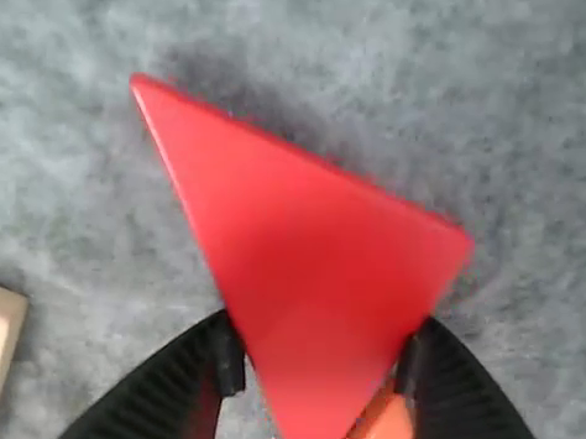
**Question:** I'd like the distance from the camera to the red triangle at (298, 252).
**Answer:** Approximately 4.2 inches

**Question:** Compute the depth of the spot at pixel (330, 115) in camera coordinates.
**Answer:** Approximately 4.1 inches

**Question:** What margin of depth does the spot at pixel (260, 424) have over the spot at pixel (153, 78)?
**Answer:** Approximately 1.3 inches

**Question:** How far would I have to move to get from the spot at pixel (511, 208) to the red triangle at (298, 252) in a straight line?
**Answer:** Approximately 1.7 inches

**Question:** Quick one: the spot at pixel (213, 21) or the spot at pixel (314, 414), which is farther out from the camera?
**Answer:** The spot at pixel (314, 414)

